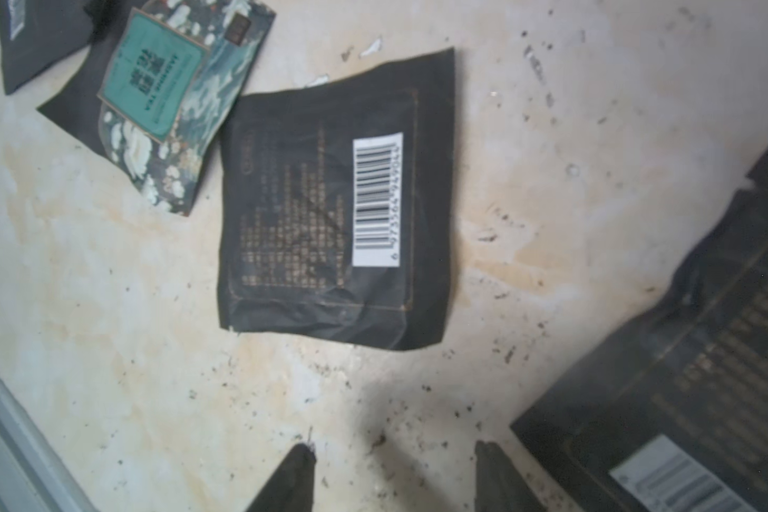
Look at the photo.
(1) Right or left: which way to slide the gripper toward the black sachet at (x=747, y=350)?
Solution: My answer: right.
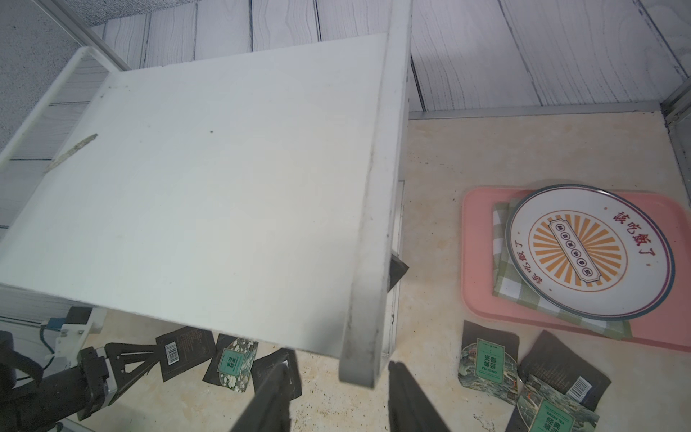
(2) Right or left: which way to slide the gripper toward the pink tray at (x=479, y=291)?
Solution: My answer: right.
